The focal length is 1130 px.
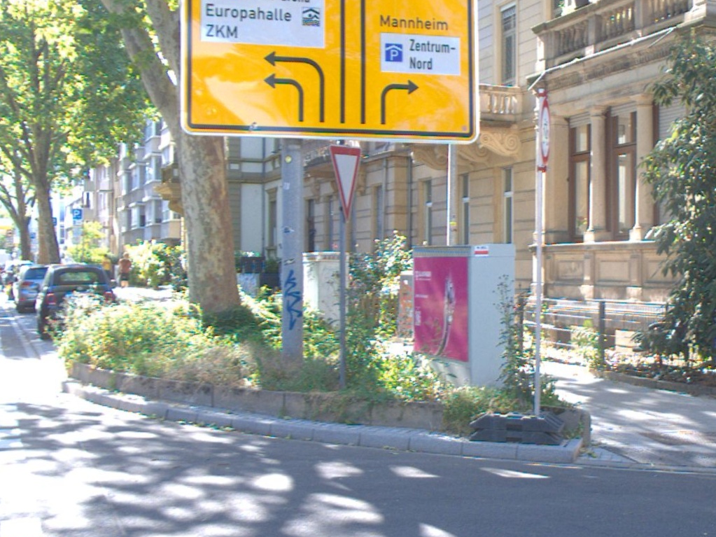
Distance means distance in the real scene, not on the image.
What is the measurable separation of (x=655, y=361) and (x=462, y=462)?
7409 millimetres

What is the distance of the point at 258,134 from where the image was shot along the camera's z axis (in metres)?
12.8

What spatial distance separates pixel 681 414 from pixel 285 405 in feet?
13.8

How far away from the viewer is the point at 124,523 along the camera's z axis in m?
6.85

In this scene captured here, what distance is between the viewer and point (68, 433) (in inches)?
428

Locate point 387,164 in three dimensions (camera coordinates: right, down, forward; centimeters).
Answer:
(90, -304, 3475)

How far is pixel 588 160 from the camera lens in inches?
766

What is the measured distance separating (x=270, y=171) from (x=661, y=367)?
35.8 metres

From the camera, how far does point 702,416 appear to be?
1176cm

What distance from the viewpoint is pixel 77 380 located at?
1515 cm

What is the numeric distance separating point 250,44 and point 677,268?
5777 millimetres

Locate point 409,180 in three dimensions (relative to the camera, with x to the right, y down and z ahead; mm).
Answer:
(1553, -2553, 34303)

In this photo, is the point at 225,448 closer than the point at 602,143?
Yes

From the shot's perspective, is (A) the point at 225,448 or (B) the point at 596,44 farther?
(B) the point at 596,44

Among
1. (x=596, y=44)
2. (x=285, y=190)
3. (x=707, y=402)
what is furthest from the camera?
(x=285, y=190)

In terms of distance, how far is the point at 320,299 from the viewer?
1776cm

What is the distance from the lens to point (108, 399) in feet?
43.3

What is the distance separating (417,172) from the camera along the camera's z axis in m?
34.0

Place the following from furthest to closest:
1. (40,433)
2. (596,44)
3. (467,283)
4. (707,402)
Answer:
(596,44) > (707,402) > (467,283) > (40,433)

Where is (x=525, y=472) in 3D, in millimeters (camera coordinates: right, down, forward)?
(1346, 1565, 9033)

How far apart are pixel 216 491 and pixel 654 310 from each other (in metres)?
10.4

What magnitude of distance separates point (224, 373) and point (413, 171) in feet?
73.6

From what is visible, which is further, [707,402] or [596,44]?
[596,44]
